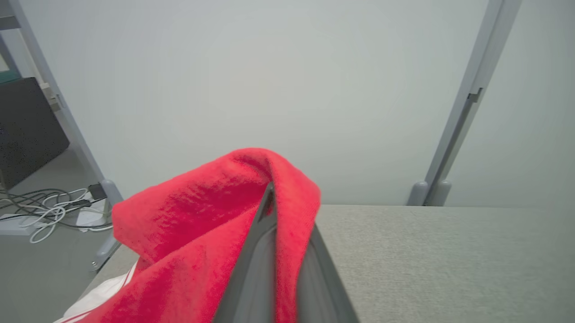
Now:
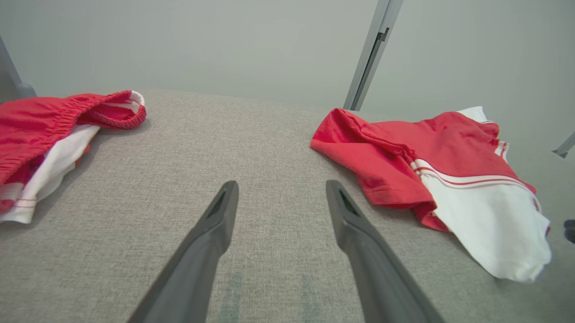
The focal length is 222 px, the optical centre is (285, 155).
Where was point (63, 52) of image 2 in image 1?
[122, 156]
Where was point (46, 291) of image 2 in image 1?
out of view
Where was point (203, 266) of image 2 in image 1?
on the gripper
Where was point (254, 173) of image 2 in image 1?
out of view
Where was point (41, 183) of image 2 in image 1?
out of view
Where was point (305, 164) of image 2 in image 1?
out of view
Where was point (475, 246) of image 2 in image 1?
out of view
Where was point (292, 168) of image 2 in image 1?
out of view
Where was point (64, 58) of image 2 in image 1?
[123, 160]
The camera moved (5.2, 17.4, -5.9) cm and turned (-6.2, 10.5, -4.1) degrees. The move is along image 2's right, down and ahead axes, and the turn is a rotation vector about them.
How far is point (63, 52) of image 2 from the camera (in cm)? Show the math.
Same point in image 1: (122, 156)
Lens distortion: too large to triangulate
Estimated depth ≈ 52.9 cm
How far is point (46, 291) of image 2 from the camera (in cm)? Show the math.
Same point in image 1: out of view, so can't triangulate
Estimated depth ≈ 12.1 cm
